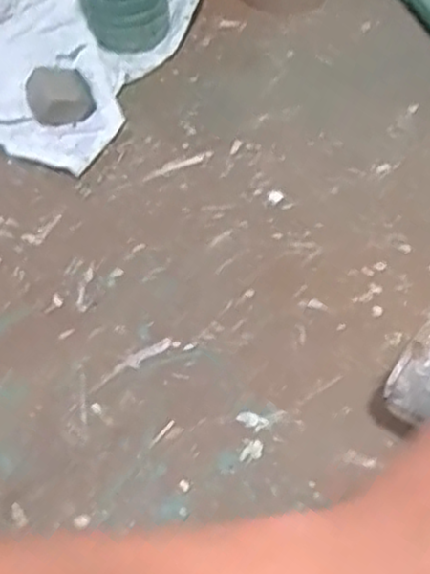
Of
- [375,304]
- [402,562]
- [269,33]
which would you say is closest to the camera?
[402,562]

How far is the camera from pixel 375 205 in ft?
1.689

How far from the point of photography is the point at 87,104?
21.65 inches

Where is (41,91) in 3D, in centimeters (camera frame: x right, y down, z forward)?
(-12.7, -14.2, 53.8)

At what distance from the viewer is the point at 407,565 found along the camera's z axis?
0.710 feet

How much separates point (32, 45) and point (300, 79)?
0.214 meters

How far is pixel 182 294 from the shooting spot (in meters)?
0.484

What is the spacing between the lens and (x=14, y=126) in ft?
1.809

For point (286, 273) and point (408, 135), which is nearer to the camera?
point (286, 273)

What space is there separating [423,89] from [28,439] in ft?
1.300

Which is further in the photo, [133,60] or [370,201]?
[133,60]

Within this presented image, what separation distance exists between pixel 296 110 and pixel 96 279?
208mm

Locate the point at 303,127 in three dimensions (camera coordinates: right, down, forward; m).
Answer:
(0.067, -0.120, 0.553)

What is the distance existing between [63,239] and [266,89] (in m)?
0.204

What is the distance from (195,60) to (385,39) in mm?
156

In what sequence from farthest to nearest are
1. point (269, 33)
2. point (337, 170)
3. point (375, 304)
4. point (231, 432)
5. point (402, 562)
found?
point (269, 33) > point (337, 170) > point (375, 304) > point (231, 432) > point (402, 562)

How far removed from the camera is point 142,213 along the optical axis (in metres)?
0.515

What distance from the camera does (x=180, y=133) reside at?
21.77 inches

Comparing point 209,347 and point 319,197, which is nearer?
point 209,347

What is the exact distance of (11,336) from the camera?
0.470 meters

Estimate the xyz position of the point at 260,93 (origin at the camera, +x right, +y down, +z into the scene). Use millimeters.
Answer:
(36, -152, 575)

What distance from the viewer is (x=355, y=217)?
51.0 centimetres

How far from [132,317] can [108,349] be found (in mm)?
28
